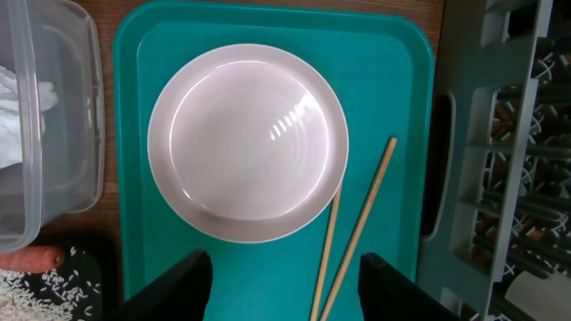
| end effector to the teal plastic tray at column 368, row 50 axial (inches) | 9.5 |
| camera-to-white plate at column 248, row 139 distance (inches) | 11.2 |
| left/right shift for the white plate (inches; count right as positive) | -1.4 |
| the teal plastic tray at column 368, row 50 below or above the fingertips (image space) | above |
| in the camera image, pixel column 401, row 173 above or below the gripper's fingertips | above |
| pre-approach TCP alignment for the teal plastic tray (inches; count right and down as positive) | 3.3, -1.7 |
